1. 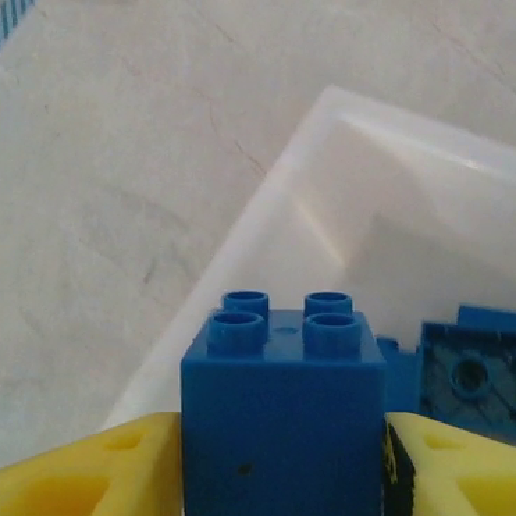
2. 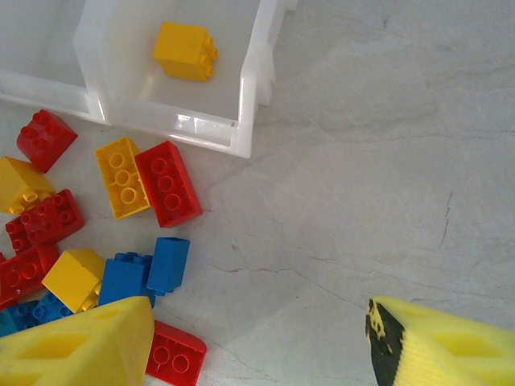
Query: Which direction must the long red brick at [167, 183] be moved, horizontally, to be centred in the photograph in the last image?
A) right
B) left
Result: A
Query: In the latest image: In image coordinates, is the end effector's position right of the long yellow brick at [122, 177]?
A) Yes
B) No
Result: A
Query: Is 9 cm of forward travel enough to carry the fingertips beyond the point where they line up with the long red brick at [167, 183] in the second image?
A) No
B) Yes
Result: A
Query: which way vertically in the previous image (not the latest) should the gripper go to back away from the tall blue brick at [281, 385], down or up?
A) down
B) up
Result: A
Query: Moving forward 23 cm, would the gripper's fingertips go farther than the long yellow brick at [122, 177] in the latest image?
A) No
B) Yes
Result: B
